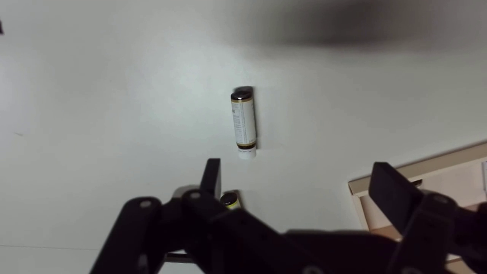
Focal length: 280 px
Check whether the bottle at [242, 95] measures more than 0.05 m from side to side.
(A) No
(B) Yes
A

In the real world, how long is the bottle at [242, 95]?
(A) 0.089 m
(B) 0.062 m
A

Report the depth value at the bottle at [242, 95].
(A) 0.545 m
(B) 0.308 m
B

